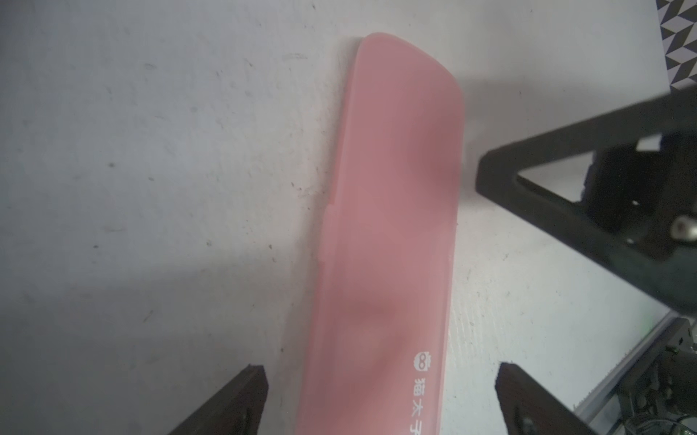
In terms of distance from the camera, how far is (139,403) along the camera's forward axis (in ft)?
0.298

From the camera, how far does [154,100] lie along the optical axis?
0.329ft

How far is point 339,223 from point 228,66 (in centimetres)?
8.6

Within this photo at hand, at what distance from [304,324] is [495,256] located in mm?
145

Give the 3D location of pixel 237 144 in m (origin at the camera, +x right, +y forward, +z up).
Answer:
(-0.060, 0.112, 0.038)

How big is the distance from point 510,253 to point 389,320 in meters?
0.120

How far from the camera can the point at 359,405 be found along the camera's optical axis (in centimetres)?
12.6

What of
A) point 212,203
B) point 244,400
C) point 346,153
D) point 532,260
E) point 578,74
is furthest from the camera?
point 578,74

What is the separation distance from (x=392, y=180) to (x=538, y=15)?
0.253 m

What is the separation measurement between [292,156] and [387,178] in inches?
2.05

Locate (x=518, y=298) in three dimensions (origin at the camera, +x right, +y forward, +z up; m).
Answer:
(0.119, 0.193, -0.049)

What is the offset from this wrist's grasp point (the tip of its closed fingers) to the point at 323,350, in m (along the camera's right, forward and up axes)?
(-0.022, 0.025, -0.004)

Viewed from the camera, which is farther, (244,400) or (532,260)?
(532,260)

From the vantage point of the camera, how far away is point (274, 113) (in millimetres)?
121

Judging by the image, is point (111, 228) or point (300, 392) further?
point (300, 392)

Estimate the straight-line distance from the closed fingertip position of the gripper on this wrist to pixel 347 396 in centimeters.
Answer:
4.1

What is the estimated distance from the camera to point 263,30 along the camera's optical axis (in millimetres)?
122

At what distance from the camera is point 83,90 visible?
91mm

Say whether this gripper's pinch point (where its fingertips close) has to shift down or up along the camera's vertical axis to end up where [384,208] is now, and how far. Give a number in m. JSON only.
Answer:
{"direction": "up", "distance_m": 0.063}

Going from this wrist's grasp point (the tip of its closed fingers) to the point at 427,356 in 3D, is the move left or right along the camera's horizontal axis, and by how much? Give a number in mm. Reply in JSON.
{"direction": "right", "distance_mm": 35}

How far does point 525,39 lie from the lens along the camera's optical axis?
8.94 inches

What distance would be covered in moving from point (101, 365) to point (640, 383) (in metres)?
0.419

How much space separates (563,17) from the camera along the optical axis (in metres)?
0.264

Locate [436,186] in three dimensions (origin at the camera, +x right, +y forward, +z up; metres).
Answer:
(0.045, 0.158, 0.028)

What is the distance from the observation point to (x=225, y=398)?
7.5 centimetres

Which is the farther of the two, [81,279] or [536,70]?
[536,70]

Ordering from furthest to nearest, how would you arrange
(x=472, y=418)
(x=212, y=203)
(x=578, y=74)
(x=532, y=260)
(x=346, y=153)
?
1. (x=578, y=74)
2. (x=532, y=260)
3. (x=472, y=418)
4. (x=346, y=153)
5. (x=212, y=203)
